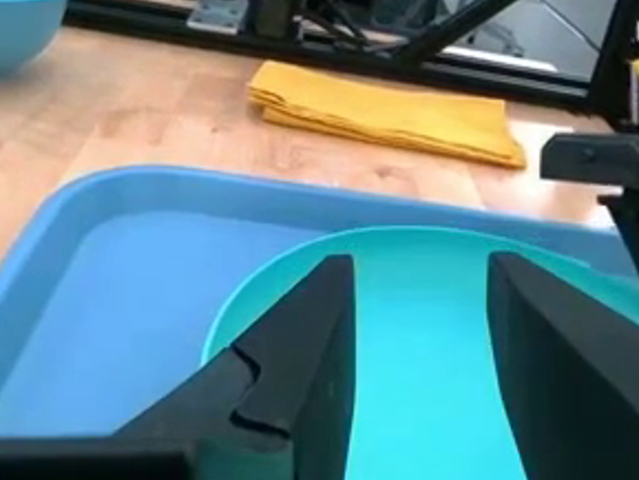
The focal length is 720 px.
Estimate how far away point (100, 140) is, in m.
0.503
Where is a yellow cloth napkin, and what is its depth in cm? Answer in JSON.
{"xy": [454, 124], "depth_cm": 63.3}
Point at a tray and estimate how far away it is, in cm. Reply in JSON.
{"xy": [74, 343], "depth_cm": 31.7}
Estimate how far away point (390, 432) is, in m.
0.295
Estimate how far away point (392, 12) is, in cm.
102.2
